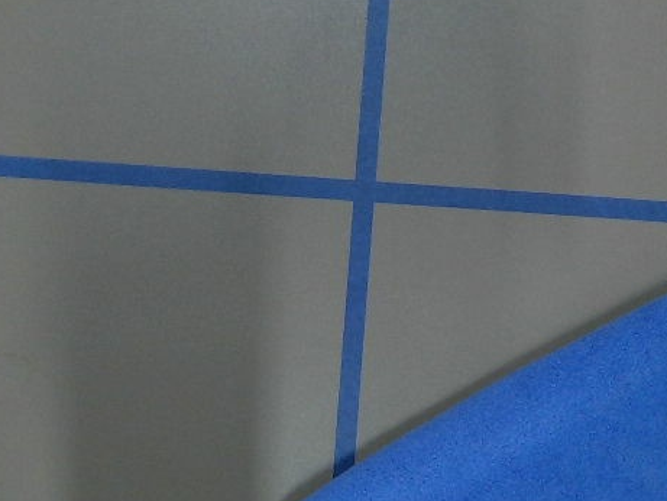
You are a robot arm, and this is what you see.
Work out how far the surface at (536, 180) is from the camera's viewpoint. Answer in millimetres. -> around 318 mm
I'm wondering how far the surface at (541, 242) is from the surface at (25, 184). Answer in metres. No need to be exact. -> around 0.25 m
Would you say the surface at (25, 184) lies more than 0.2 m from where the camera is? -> yes
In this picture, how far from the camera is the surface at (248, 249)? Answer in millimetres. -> around 321 mm
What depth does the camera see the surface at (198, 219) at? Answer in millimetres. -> around 322 mm
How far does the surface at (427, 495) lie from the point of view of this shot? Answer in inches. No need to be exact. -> around 12 in
